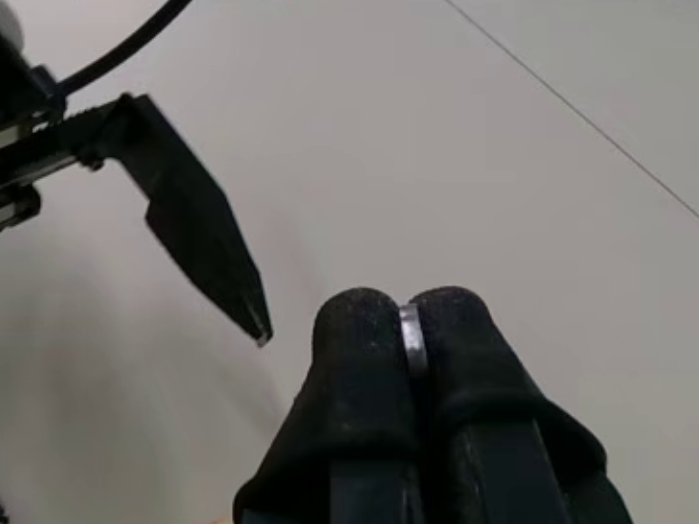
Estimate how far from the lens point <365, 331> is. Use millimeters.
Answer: 85 millimeters, roughly.
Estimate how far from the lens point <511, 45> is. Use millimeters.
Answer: 566 millimeters, roughly.
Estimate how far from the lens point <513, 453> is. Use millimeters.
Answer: 63 millimeters, roughly.
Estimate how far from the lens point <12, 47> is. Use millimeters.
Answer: 171 millimeters, roughly.
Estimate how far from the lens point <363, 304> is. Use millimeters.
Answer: 92 millimeters, roughly.
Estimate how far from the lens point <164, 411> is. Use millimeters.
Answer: 242 millimeters, roughly.
